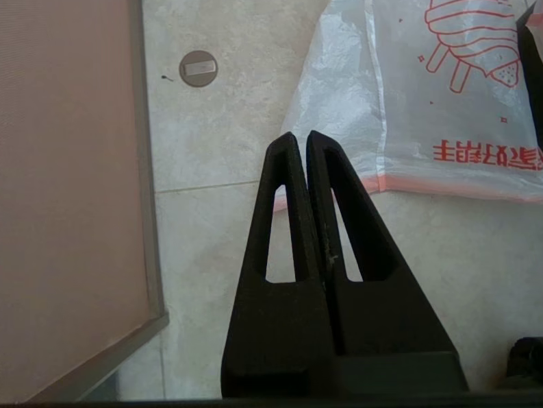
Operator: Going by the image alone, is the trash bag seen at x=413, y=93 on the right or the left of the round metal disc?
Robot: right
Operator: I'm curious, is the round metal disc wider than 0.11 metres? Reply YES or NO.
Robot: NO
